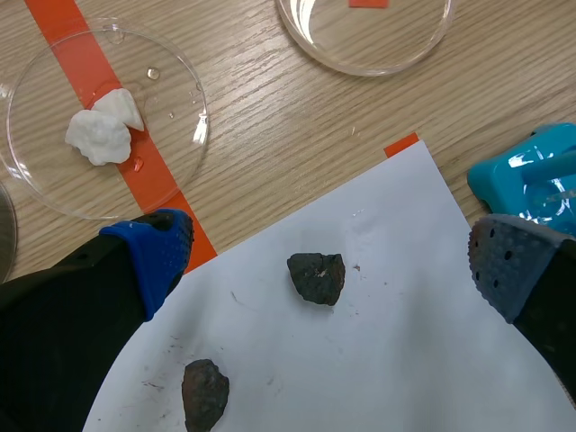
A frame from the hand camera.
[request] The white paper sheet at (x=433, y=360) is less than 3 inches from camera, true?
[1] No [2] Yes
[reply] 1
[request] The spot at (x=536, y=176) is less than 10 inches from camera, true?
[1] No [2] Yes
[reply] 2
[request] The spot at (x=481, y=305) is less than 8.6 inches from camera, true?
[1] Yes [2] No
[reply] 1
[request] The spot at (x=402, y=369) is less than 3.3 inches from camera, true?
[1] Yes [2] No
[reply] 2
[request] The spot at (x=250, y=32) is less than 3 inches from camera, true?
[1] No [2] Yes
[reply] 1
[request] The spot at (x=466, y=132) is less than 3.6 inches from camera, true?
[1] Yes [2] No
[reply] 2
